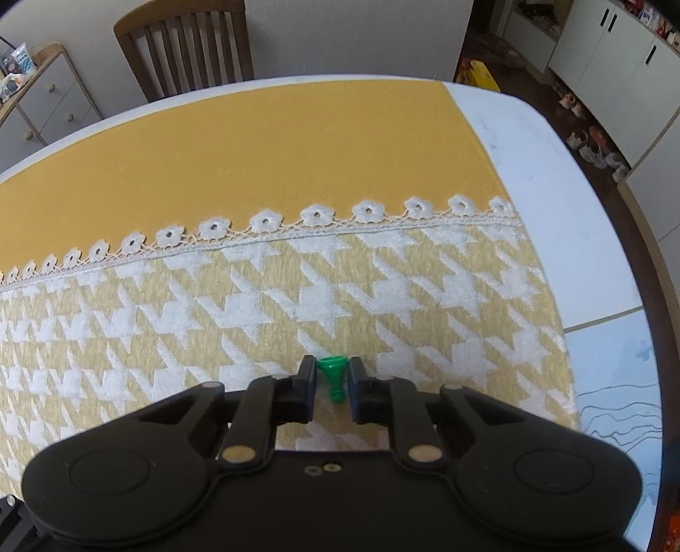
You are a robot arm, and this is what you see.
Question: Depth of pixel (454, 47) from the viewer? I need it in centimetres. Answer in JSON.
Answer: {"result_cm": 78}

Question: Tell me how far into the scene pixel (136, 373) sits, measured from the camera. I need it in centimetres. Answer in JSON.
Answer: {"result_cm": 17}

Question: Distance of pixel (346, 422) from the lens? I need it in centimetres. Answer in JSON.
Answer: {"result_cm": 16}

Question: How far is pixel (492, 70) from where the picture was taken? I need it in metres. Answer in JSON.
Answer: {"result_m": 1.57}

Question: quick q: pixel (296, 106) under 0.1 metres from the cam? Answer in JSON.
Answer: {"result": false}

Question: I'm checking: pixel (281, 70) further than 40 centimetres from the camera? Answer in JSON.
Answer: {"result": true}

